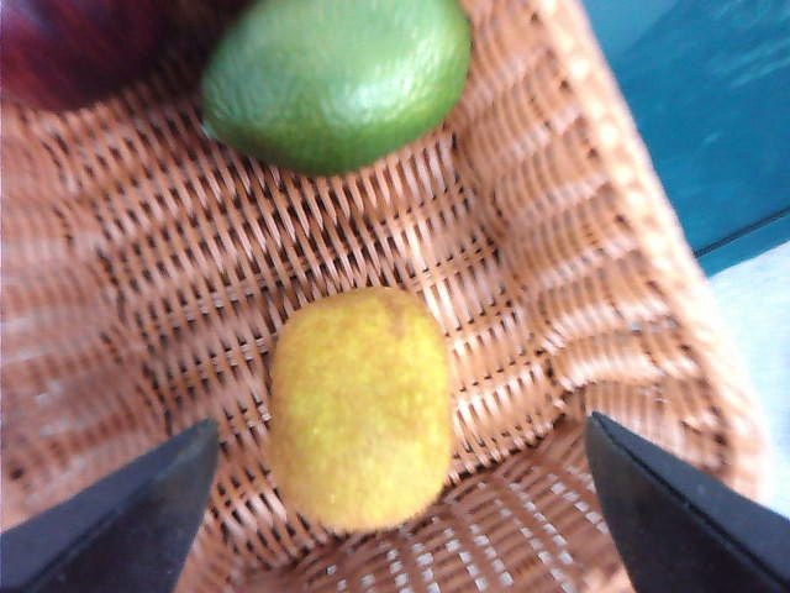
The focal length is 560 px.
Can you estimate how wide the golden fruit seen at (361, 405) actually is? 52 mm.
What's the camera's distance to the golden fruit seen at (361, 405)? 150 mm.
If I'm looking through this camera, how far away is the green fruit seen at (336, 80)? 153 mm.
